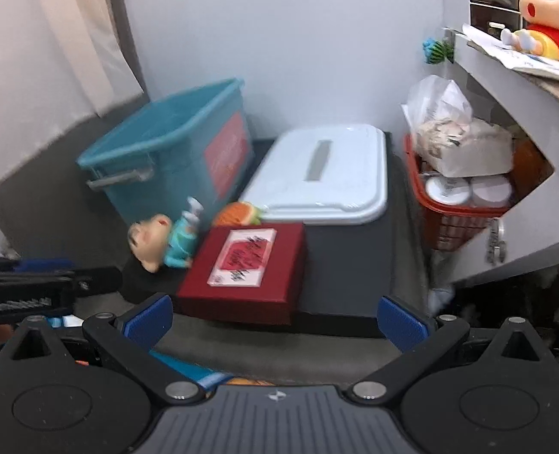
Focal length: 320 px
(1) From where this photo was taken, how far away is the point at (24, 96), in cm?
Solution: The distance between the lens and the point at (24, 96) is 31.9 centimetres.
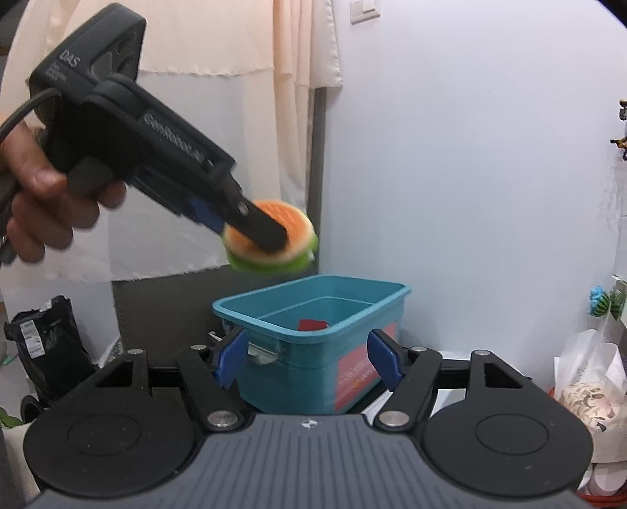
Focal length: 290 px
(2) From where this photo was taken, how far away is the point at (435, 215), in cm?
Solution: The distance between the lens and the point at (435, 215) is 49.4 centimetres.
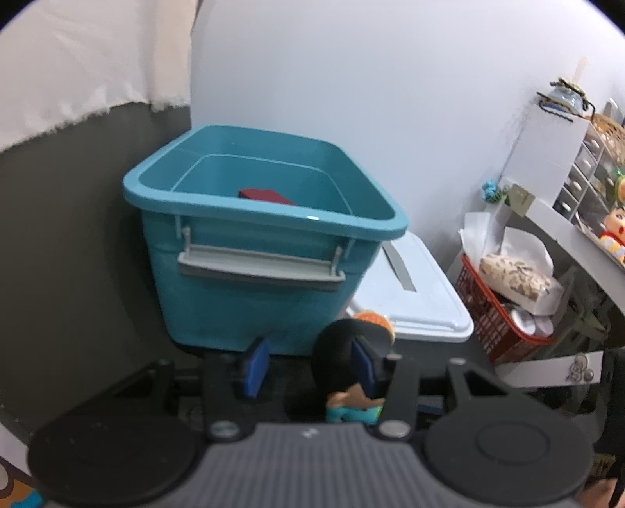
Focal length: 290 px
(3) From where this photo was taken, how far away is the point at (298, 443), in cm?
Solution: The distance between the lens and the point at (298, 443) is 5.4 centimetres.
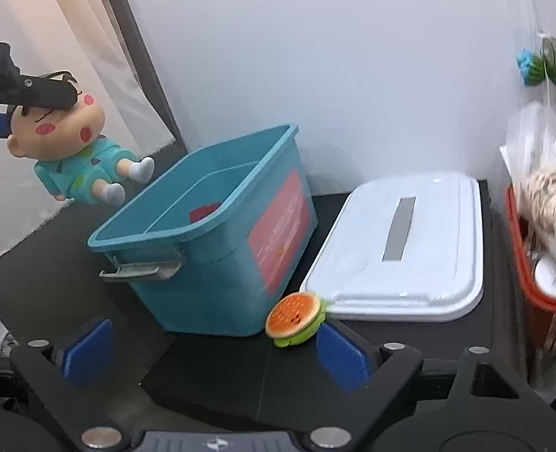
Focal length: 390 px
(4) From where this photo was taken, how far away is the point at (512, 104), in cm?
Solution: The distance between the lens and the point at (512, 104) is 44.2 centimetres.
